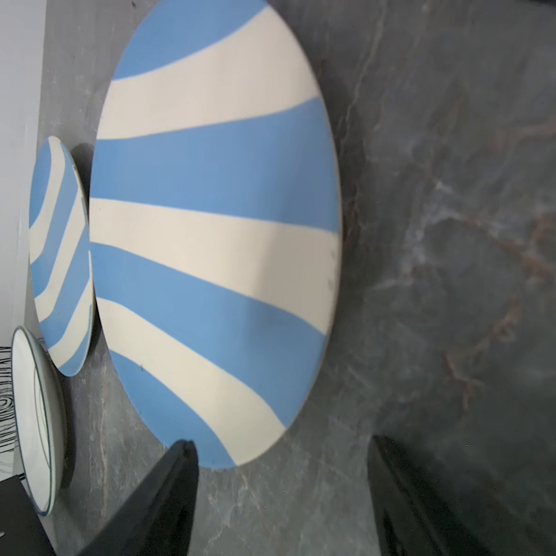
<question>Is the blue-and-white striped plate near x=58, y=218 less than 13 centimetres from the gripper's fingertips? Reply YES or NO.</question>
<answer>NO</answer>
